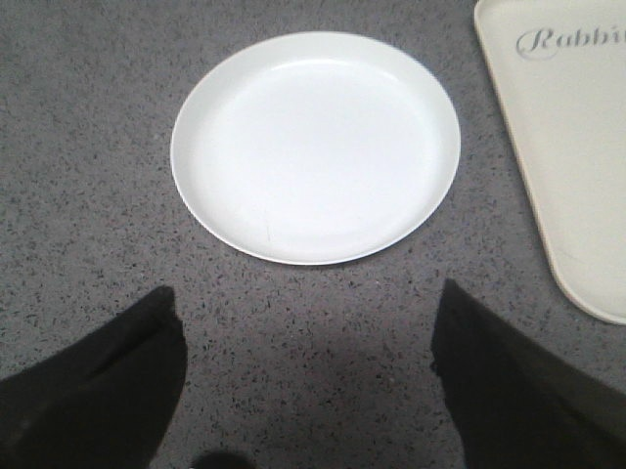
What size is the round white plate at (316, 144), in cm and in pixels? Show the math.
True span ≈ 18.2 cm
Edges: (171, 148), (459, 148)
Span in pixels = 459 − 171 = 288 px
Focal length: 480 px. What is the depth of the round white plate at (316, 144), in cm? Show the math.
Distance from the camera = focal length × true span ÷ span in pixels = 480 × 18.2 ÷ 288 = 30.3 cm
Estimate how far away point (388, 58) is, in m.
0.341
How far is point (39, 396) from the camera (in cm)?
6.8
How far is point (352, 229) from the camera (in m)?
0.295
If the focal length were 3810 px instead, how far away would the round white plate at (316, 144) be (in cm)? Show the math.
Distance from the camera = focal length × true span ÷ span in pixels = 3810 × 18.2 ÷ 288 = 240.8 cm
